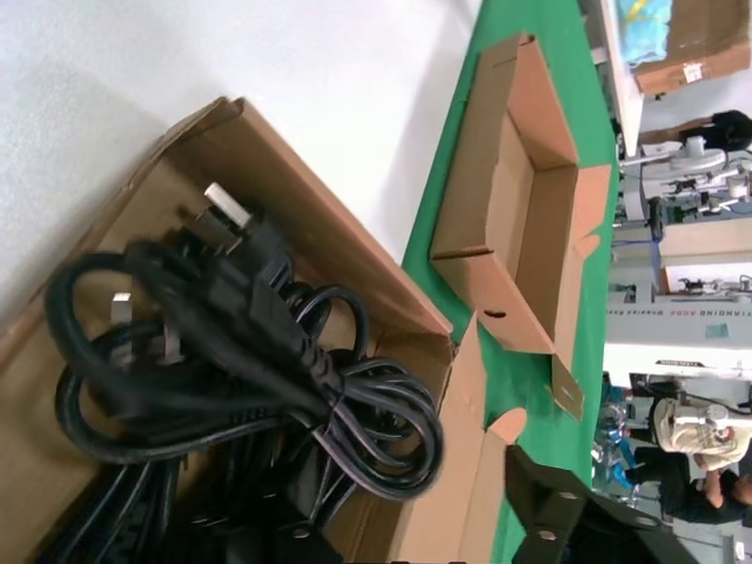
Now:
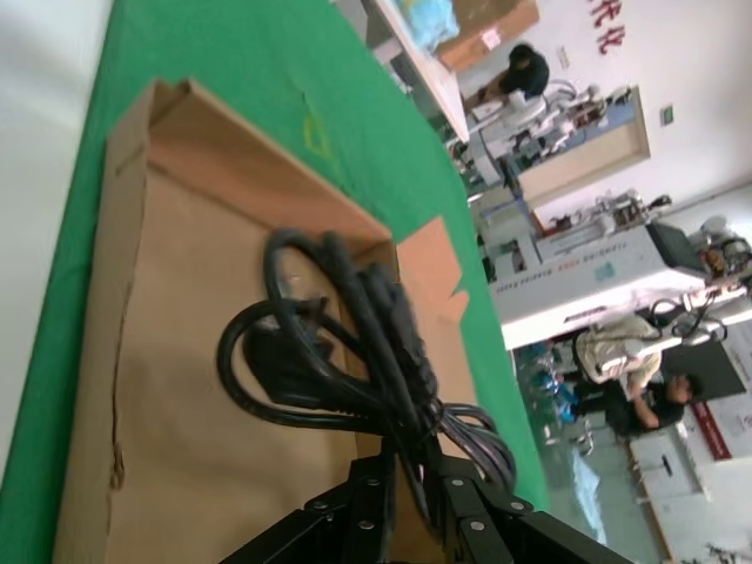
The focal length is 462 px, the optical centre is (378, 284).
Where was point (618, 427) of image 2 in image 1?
[668, 502]
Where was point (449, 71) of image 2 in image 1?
[640, 91]
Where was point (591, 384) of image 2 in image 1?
[657, 449]
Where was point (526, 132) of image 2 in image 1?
[692, 182]
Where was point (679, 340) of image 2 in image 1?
out of view
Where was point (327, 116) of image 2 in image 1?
[554, 84]
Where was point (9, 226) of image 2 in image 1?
[448, 74]
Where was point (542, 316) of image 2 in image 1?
[635, 349]
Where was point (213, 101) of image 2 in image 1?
[540, 48]
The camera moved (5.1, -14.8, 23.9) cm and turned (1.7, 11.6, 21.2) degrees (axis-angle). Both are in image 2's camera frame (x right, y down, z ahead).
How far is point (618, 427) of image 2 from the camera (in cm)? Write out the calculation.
Match in image 1: (668, 502)
Lens distortion: small
With the camera's turn undone = (668, 502) rotated by (-1.7, -11.6, -21.2) degrees = (608, 401)
Shift in y = 401 − 427 = -26 px
Pixels from centre = 401 − 284 = 117 px
Depth = (focal length × move down − pixels from centre × move ahead) / shift = (462 × (-14.8) − 117 × 23.9) / (-26) = (-6837.6 − 2796.3) / (-26) = -9633.9 / (-26) = 370.5 cm
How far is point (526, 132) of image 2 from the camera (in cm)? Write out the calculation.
Match in image 1: (692, 182)
Lens distortion: small
With the camera's turn undone = (692, 182) rotated by (-1.7, -11.6, -21.2) degrees = (523, 126)
Shift in y = 126 − 132 = -6 px, too small to triangulate
Depth by eye ≈ 438.9 cm
